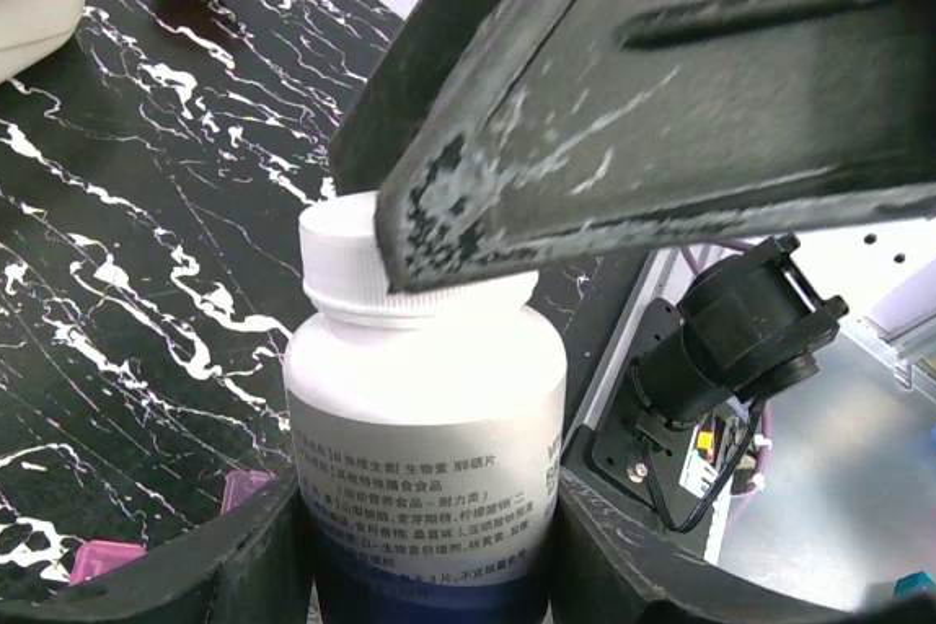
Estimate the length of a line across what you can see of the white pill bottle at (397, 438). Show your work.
Real size ~ 4.6 cm
Opposite edges: (293, 430), (559, 451)
Size in pixels = sqrt((559 - 293)**2 + (451 - 430)**2) = 267 px
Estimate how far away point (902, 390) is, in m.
0.654
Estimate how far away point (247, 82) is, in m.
0.492
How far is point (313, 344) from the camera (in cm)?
10.2
